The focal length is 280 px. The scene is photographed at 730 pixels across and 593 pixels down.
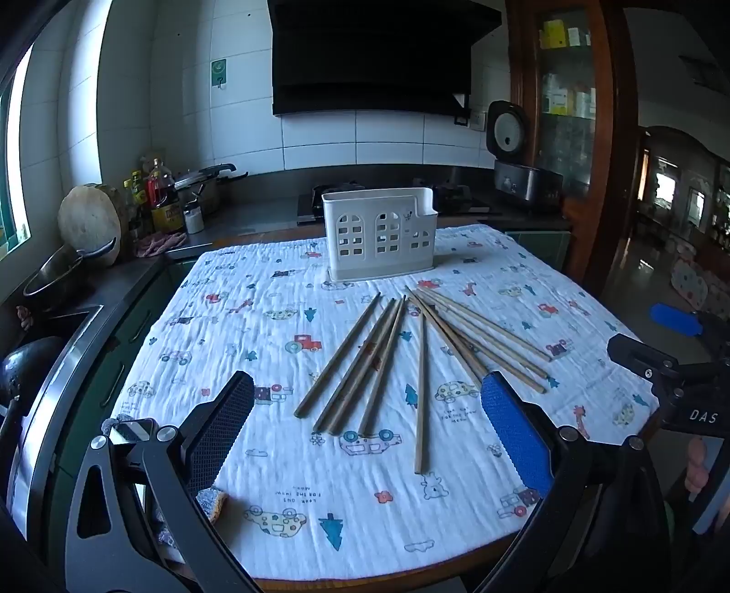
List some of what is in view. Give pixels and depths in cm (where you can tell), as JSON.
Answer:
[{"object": "white slotted utensil holder", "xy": [381, 233], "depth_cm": 45.3}, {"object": "patterned cloth", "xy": [256, 329], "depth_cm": 37.2}, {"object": "pan", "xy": [59, 274]}, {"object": "round chopping board", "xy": [89, 224]}, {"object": "sponge", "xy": [212, 502], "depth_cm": 16.0}]

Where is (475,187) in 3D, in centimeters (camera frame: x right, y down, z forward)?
(57.2, -57.4, 134.3)

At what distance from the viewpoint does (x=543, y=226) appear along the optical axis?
0.941 meters

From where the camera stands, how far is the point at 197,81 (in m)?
0.805

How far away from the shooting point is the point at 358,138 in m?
1.141

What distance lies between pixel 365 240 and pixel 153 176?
85.6 centimetres

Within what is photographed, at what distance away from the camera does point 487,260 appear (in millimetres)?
561

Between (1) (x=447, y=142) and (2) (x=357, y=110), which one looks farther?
(1) (x=447, y=142)

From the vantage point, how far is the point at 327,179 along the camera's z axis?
118.9 centimetres

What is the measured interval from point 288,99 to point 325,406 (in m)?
1.179

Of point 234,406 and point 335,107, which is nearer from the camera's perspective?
point 234,406

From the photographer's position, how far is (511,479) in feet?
0.603

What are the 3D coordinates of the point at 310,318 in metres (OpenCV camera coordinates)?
(-0.082, 0.033, 0.391)

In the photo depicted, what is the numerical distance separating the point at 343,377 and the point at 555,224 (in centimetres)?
110.5

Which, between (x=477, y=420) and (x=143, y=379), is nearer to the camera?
(x=477, y=420)

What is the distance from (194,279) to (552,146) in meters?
1.560

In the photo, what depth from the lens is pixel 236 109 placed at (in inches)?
36.96

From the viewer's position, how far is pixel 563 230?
973 mm
